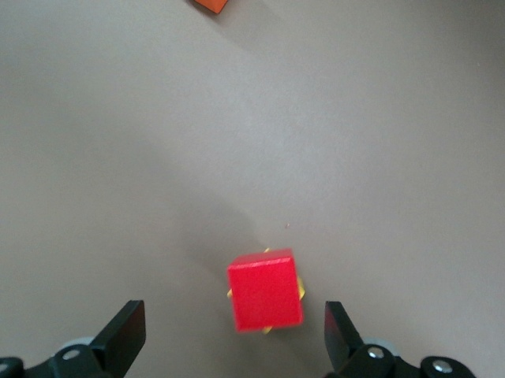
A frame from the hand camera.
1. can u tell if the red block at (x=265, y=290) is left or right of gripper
The answer is right.
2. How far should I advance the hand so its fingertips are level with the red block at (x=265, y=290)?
Looks like 5.6 centimeters.
